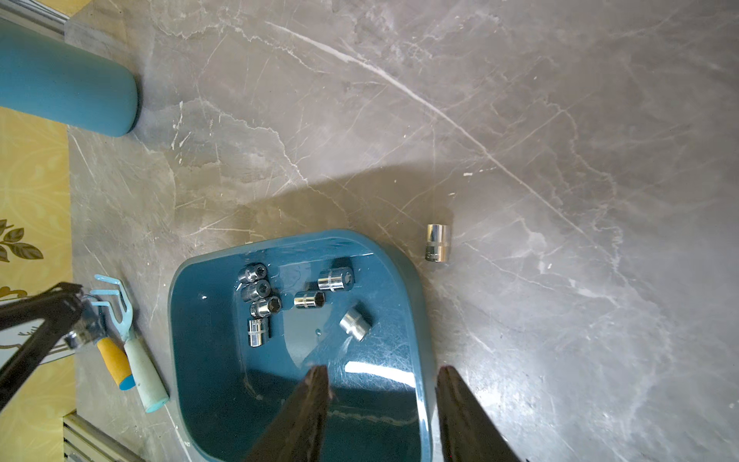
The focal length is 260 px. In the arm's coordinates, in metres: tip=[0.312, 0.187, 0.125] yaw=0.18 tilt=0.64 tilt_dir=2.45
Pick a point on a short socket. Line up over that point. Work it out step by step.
Short socket: at (311, 299)
Going straight down, the gripper lands at: (442, 303)
Gap right in the picture ≈ -0.116 m
Gap up in the picture ≈ -0.006 m
Picture right, in the arm's axes = (cos(yaw), sin(yaw)) = (cos(0.18), sin(0.18)) = (0.984, 0.179)
Picture up, in the arm's axes = (-sin(yaw), cos(yaw)) = (-0.179, 0.984)
Move = gap right × picture right + gap up × picture up = -0.116 × (0.984, 0.179) + (-0.006) × (-0.179, 0.984) = (-0.113, -0.027) m
Goal = tip + move = (0.312, 0.187) + (-0.113, -0.027) = (0.199, 0.160) m
Length of the move = √((-0.113)² + (-0.027)²) = 0.116 m
Lined up before the move (within 0.02 m)? 0.116 ≥ 0.02, so no
